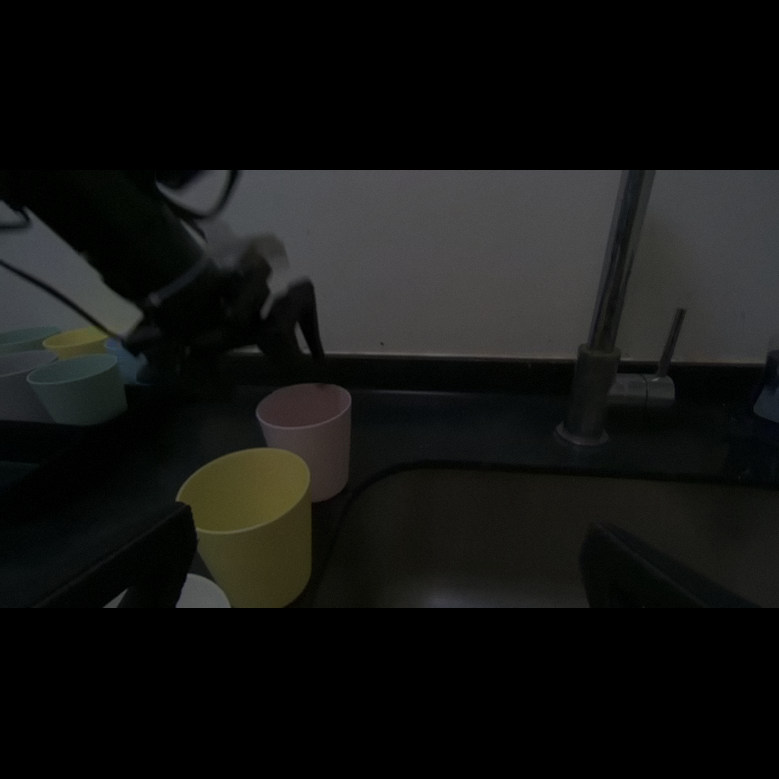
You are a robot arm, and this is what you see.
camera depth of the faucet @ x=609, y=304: 34.2 cm
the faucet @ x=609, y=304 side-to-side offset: right by 18.6 cm
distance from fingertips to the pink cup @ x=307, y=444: 21.4 cm
